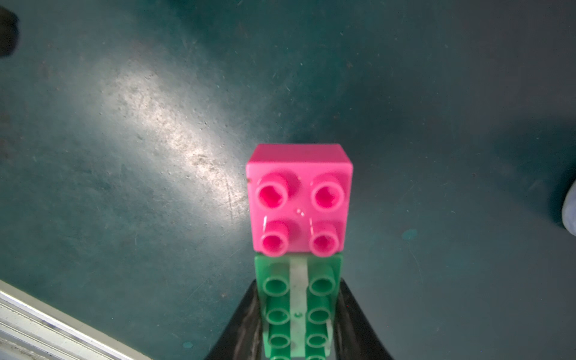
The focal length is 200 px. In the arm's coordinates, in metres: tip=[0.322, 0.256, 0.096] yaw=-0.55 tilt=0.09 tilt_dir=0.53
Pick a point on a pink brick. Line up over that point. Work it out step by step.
Pink brick: pixel (299, 199)
Spot straight below the gripper: (293, 291)
Offset right in the image ≈ 0.002 m
Offset up in the image ≈ 0.049 m
Image right, in the arm's axes = (cos(yaw), sin(yaw)) = (cos(-0.55), sin(-0.55)) = (0.853, -0.523)
Image up, in the arm's axes = (-sin(yaw), cos(yaw)) = (0.523, 0.853)
Move = offset right × image right + offset up × image up = 0.002 × (0.853, -0.523) + 0.049 × (0.523, 0.853) = (0.027, 0.041) m
Target = tip + move = (0.322, 0.256) + (0.027, 0.041) = (0.349, 0.297) m
Distance to move = √(0.027² + 0.041²) = 0.049 m
Already lined up (within 0.02 m)? 0.049 ≥ 0.02, so no
